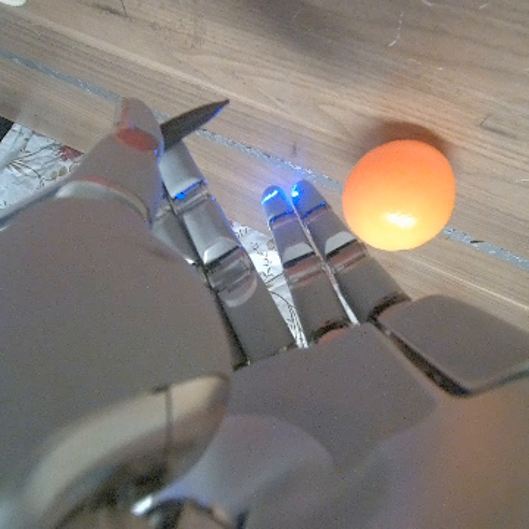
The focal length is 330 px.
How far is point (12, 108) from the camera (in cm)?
59.7
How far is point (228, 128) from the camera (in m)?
0.34
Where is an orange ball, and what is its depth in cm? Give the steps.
Pixel: (400, 191)
Edges: (343, 195), (456, 195)
Span in the image = 456 − 343 = 113 px
True span ≈ 7.5 cm
Distance from the camera = focal length × true span ÷ span in the image = 330 × 7.5 ÷ 113 = 21.9 cm
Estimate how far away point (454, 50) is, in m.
0.17
